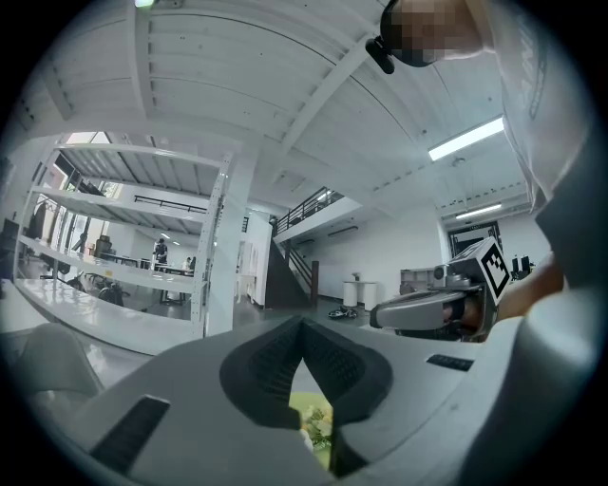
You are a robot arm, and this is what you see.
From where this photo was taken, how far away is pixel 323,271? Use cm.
523cm.
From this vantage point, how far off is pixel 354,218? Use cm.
418cm.
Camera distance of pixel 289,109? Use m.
1.31m.
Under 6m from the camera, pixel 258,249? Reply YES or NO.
YES.
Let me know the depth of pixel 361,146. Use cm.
175cm.
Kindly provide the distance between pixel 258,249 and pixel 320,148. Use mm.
2962mm.
